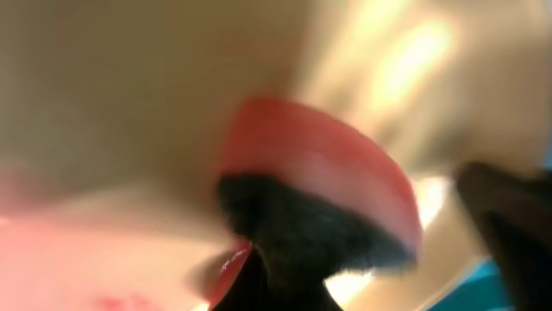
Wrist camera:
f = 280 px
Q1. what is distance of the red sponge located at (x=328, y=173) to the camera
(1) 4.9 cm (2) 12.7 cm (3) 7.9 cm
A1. (3) 7.9 cm

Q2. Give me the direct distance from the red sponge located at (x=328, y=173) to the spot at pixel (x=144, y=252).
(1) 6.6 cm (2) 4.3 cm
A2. (1) 6.6 cm

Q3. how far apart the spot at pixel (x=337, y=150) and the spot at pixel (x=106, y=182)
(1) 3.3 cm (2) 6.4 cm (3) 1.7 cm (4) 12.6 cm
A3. (2) 6.4 cm

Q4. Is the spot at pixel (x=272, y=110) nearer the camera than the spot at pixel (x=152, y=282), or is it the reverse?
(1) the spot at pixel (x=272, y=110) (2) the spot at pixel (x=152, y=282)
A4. (1) the spot at pixel (x=272, y=110)

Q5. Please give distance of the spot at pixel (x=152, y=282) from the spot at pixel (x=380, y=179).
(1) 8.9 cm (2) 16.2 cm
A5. (1) 8.9 cm

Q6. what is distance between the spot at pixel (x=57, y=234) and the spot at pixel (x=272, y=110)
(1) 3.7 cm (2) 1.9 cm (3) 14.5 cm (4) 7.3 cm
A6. (4) 7.3 cm

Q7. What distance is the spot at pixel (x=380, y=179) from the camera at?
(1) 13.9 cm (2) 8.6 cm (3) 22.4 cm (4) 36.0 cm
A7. (2) 8.6 cm

